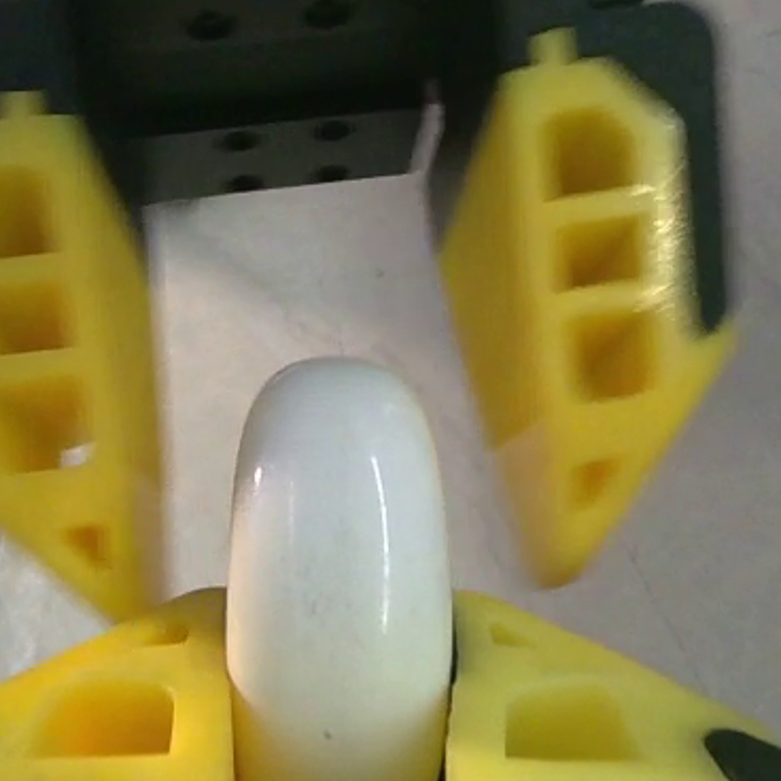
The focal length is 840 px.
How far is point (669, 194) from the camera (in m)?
0.097
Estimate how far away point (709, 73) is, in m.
0.097
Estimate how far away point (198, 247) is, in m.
0.424
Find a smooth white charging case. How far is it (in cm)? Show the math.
Pixel: (336, 563)
Edges: (226, 597), (453, 597)
Span in pixels = 453 - 226 = 227 px
Physical span ≈ 1.9 cm
Distance from the camera = focal length × physical span / span in pixels = 840 × 1.9 / 227 = 7.0 cm
